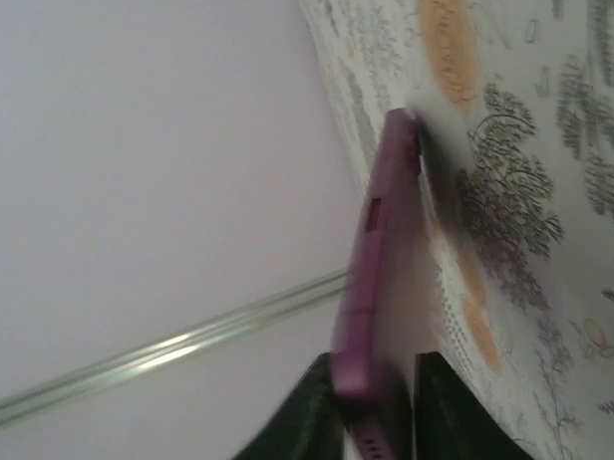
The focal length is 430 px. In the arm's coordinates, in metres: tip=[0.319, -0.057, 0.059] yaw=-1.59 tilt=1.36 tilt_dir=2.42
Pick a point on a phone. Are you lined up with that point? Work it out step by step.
Phone: pixel (383, 335)
Spot straight below the gripper: (406, 366)
Error right in the image: about -0.007 m
Error up in the image: about 0.014 m
Image right, in the arm's axes = (cos(yaw), sin(yaw)) = (cos(-1.59), sin(-1.59)) = (-0.019, -1.000)
Image up, in the arm's axes = (-sin(yaw), cos(yaw)) = (1.000, -0.019)
Move = error right * image right + error up * image up = -0.007 * (-0.019, -1.000) + 0.014 * (1.000, -0.019) = (0.014, 0.007) m
New position = tip + move = (0.319, -0.057) + (0.014, 0.007) = (0.333, -0.050) m
Length of the move = sqrt(0.014^2 + 0.007^2) = 0.016 m
Lined up (within 0.02 m)? 0.016 < 0.02, so yes
